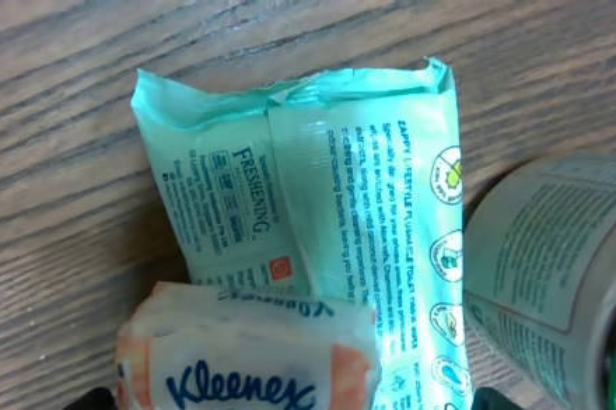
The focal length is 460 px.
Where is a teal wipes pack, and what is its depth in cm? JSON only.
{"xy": [308, 168], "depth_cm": 10.0}
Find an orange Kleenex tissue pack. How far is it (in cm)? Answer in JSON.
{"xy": [249, 364], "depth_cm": 8.5}
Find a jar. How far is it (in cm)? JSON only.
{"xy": [598, 279], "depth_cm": 9.0}
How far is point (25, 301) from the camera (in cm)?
12.7
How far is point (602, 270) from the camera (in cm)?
8.9
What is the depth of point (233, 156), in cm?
10.0
